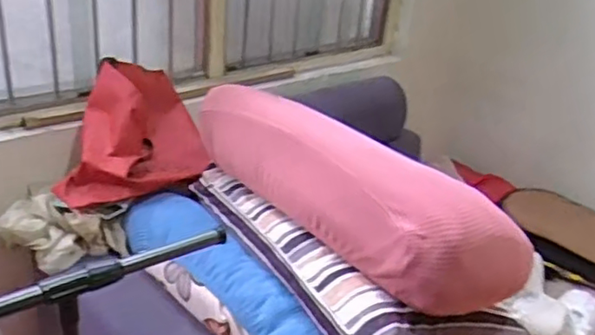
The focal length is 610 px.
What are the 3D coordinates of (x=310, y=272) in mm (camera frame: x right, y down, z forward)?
(25, 192, 1116)

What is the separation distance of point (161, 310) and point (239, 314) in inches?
7.30

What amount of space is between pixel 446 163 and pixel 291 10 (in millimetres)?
1084

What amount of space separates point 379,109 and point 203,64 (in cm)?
60.2

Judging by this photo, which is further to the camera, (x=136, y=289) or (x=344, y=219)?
(x=136, y=289)

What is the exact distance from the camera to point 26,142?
1.605 metres

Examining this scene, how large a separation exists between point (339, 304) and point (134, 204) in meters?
0.655

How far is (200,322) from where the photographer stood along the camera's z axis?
1241 millimetres

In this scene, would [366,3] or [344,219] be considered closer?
[344,219]

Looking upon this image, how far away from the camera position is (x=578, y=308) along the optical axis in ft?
6.597

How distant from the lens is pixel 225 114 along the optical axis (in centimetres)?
138.3

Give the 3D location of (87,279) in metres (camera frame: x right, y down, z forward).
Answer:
(-0.233, 0.123, 0.677)

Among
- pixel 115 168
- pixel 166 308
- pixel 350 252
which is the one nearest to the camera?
pixel 350 252

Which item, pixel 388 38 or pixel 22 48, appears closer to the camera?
pixel 22 48

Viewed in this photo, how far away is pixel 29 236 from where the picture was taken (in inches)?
56.76

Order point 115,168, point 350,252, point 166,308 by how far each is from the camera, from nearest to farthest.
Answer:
point 350,252
point 166,308
point 115,168

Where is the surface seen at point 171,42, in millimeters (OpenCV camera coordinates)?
(-384, -381, 1859)

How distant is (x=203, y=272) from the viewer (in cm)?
126.9

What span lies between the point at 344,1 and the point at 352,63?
9.64 inches

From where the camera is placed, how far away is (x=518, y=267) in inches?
41.01

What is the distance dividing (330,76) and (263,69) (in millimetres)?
298

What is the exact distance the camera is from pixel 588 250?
2620 millimetres

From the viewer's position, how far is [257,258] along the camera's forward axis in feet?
4.017
